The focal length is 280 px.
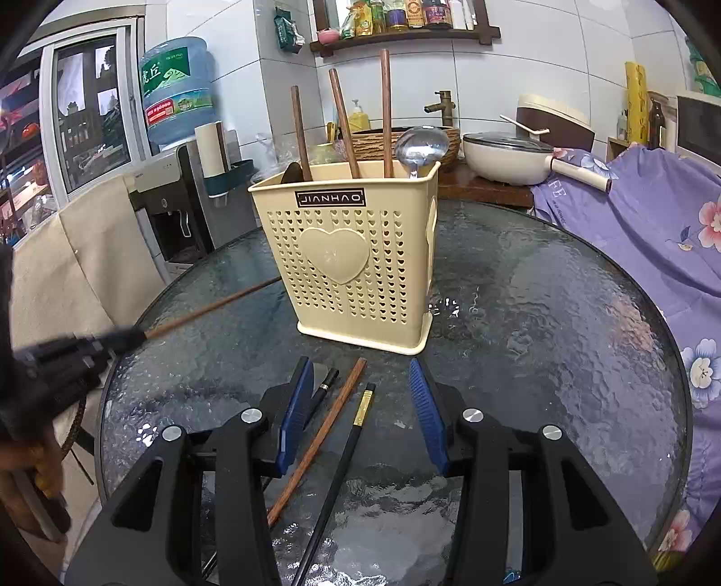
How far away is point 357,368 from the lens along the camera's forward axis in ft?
0.77

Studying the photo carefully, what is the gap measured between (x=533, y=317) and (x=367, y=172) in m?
0.23

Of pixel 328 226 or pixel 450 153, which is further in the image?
pixel 450 153

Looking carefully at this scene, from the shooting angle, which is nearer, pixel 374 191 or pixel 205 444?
pixel 205 444

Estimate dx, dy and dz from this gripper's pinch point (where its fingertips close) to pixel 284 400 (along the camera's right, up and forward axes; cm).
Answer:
(-2.7, -0.1, -4.2)

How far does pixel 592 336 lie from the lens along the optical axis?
0.22 meters

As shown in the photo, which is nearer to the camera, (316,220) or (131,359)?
(316,220)

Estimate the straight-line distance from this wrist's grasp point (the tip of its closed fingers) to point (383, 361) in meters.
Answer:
0.12

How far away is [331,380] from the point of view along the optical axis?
0.23 metres

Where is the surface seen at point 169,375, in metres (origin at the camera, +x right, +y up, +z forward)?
(-0.216, -0.096, 0.250)

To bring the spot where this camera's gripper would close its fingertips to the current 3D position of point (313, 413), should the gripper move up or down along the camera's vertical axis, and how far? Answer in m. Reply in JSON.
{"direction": "down", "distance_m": 0.062}

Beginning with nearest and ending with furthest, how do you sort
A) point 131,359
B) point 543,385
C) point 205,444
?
point 205,444
point 543,385
point 131,359

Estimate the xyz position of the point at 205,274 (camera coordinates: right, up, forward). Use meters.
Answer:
(-0.274, 0.028, 0.436)

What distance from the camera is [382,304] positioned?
226mm

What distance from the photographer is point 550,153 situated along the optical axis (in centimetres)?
55.6

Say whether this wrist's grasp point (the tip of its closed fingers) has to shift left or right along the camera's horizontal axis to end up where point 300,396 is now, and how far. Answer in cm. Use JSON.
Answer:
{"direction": "left", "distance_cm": 2.3}

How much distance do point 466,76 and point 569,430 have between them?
1.18 m

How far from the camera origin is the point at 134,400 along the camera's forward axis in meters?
0.22

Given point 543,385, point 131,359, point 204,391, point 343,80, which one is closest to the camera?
point 543,385

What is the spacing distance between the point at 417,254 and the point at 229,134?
967 mm

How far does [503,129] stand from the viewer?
0.88 meters

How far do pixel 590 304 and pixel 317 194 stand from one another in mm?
338

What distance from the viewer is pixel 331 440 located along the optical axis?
18.6cm

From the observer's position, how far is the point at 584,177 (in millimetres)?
485

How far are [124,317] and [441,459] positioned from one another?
116.3 cm

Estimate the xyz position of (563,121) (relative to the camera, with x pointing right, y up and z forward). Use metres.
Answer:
(0.663, 0.549, 0.590)

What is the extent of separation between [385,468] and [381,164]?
0.775ft
